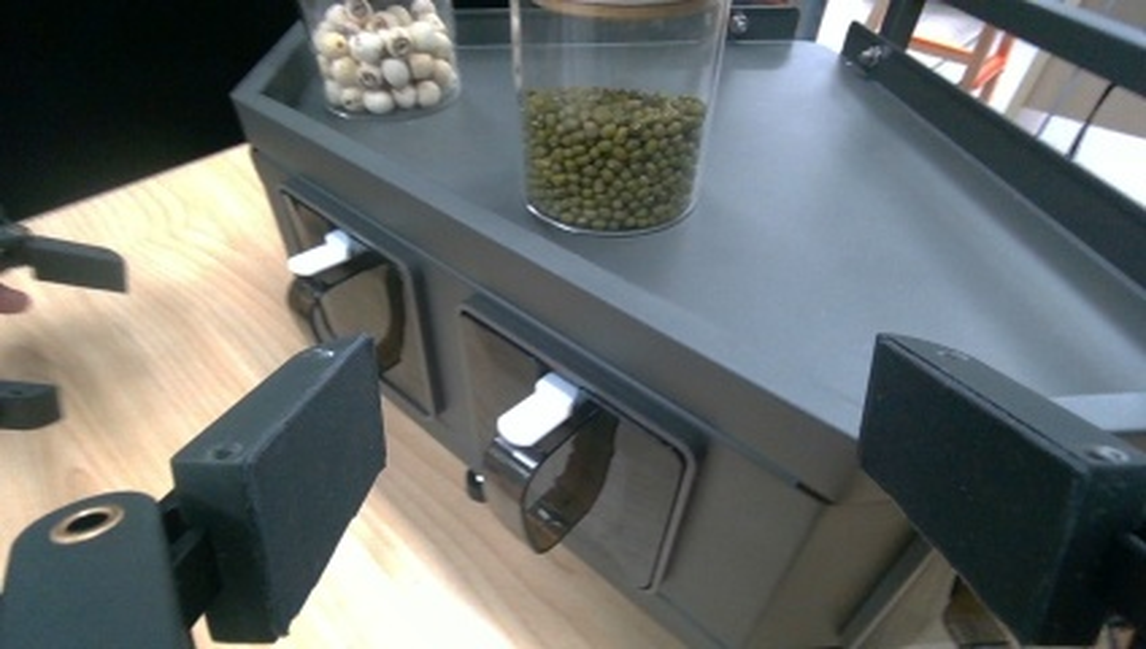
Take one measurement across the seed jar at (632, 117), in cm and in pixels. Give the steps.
Physical size ≈ 5.8 cm
Edge pixels: (522, 117), (706, 117)
Size in pixels = 706 − 522 = 184 px
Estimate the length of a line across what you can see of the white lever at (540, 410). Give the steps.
Physical size ≈ 2.3 cm
Edge pixels: (509, 442), (568, 382)
Size in pixels = √((568 − 509)² + (442 − 382)²) = 84 px
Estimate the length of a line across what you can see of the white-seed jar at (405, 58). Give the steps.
Physical size ≈ 6.0 cm
Edge pixels: (314, 58), (455, 58)
Size in pixels = 455 − 314 = 141 px
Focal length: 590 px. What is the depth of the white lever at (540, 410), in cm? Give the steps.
Distance from the camera = focal length × physical size / size in pixels = 590 × 2.3 / 84 = 16.2 cm
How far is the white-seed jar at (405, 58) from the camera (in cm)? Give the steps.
Distance from the camera = focal length × physical size / size in pixels = 590 × 6.0 / 141 = 25.1 cm
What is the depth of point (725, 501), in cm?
14.6
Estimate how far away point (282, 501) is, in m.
0.069
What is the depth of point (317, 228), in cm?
23.1
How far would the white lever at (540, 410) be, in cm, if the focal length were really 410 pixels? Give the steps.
Distance from the camera = focal length × physical size / size in pixels = 410 × 2.3 / 84 = 11.2 cm
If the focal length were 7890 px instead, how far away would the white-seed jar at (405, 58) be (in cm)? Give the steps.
Distance from the camera = focal length × physical size / size in pixels = 7890 × 6.0 / 141 = 335.7 cm
